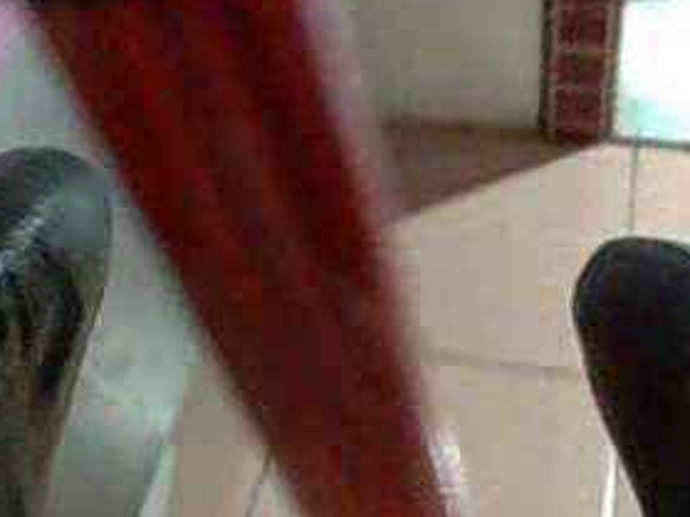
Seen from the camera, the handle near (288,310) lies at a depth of 0.08 metres.
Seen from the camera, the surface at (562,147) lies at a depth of 1.04 metres.
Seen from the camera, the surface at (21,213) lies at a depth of 0.08 metres.
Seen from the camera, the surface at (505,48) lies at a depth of 0.99 metres.
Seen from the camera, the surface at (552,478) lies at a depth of 0.85 metres.
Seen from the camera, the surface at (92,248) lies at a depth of 0.09 metres.
